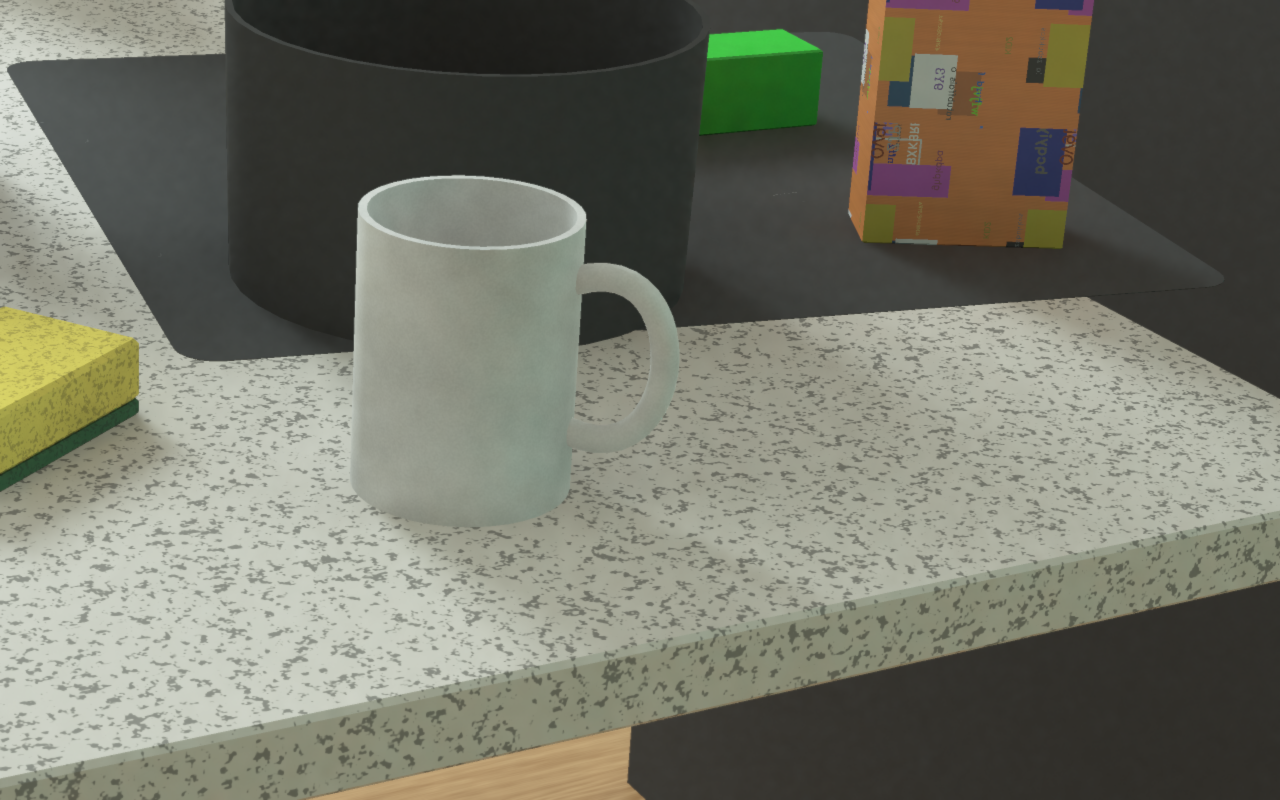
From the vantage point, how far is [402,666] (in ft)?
2.955

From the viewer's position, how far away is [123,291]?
1.188 metres

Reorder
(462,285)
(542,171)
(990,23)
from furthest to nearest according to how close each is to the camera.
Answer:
1. (990,23)
2. (542,171)
3. (462,285)

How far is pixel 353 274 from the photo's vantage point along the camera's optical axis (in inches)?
44.96

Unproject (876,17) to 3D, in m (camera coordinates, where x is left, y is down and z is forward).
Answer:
(-0.105, -0.170, 1.284)

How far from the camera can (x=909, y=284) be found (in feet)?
4.127

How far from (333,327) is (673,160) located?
15.3 cm

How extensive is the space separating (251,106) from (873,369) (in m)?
0.270

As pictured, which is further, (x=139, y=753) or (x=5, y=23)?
(x=5, y=23)

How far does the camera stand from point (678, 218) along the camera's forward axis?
3.912ft

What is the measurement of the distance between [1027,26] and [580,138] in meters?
0.251

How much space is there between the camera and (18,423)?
39.35 inches

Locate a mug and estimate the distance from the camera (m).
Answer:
[482, 350], 0.974 m

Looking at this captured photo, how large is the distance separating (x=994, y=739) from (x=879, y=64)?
0.770m

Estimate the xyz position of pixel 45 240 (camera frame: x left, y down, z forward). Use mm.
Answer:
(255, -68, 1239)

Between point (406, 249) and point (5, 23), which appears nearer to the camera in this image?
point (406, 249)

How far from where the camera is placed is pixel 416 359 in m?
0.978

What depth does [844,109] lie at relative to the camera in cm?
150.2
